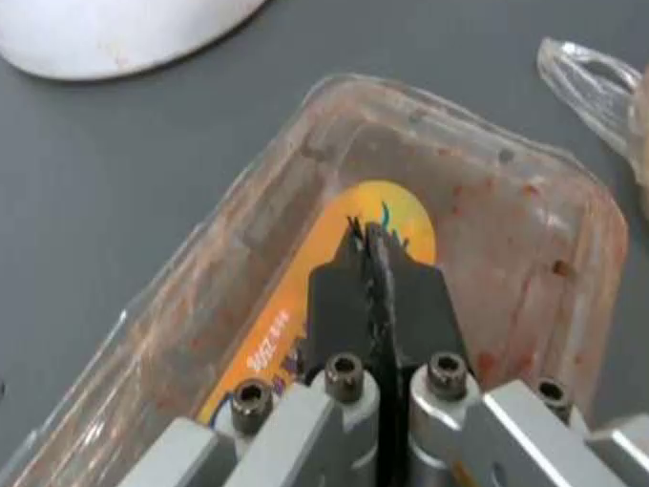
Checking: how far is point (174, 462) from my camera right now? Measure in mm. 72 mm
Camera distance of point (74, 170)? Measure in mm. 206 mm
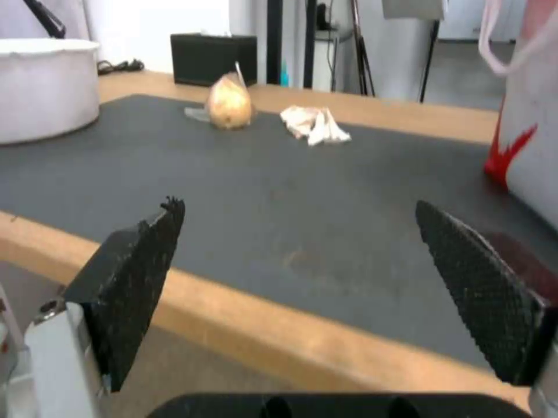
Checking: how far is the bowl at (46, 87) from my camera right now? Measure in mm. 404 mm
Camera distance of the paper at (313, 124)? Measure in mm. 490 mm
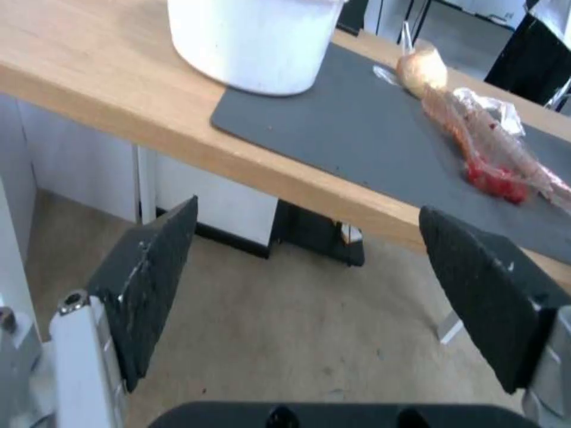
Checking: how far is the bowl at (256, 41) from my camera right now? Measure in mm. 281 mm
Camera distance of point (298, 62)? Measure in mm. 313 mm
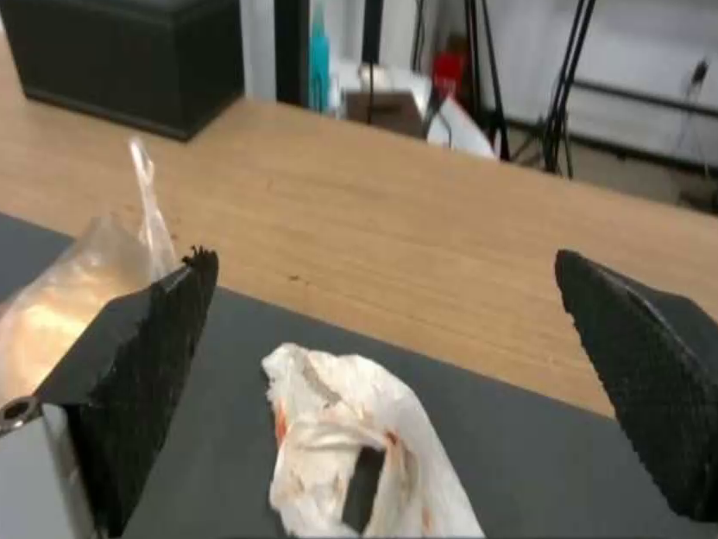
Checking: how far is the paper at (358, 447) from my camera right now? Measure in mm. 211 mm
Camera distance of point (201, 530)? Measure in mm. 188 mm
